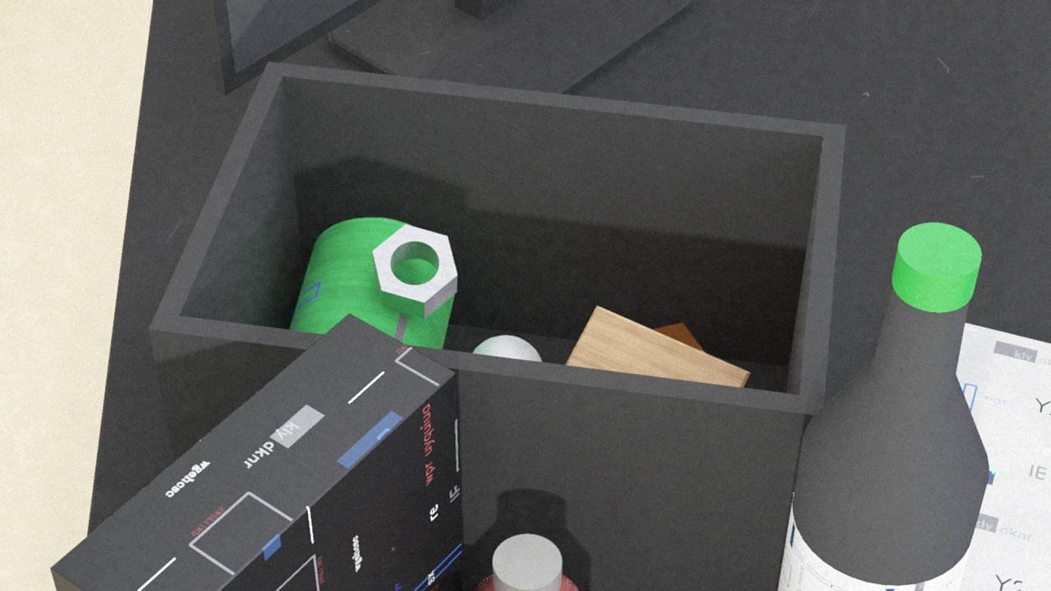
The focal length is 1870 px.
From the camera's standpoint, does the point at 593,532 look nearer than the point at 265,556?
No

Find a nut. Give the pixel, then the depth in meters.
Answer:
(412, 249), 0.950 meters

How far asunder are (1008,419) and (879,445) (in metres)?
0.309

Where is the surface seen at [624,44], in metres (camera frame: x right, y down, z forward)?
(0.066, -0.168, 1.257)

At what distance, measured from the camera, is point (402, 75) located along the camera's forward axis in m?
1.232

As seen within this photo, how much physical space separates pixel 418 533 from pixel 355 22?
544 millimetres

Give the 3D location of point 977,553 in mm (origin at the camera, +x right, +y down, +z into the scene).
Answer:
(228, 130, 945)

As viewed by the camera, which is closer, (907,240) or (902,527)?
(907,240)

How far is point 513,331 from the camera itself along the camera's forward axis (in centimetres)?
107.1

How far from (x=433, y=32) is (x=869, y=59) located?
0.295m

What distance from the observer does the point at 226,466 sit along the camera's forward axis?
0.742m

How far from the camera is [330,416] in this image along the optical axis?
0.762 m

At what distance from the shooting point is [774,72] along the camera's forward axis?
125.2cm

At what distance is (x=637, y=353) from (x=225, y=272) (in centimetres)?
20.3

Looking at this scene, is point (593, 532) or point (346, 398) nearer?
point (346, 398)

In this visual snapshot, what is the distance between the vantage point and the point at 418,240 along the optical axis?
37.11 inches

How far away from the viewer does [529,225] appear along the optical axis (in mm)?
1012

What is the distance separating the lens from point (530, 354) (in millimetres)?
1007
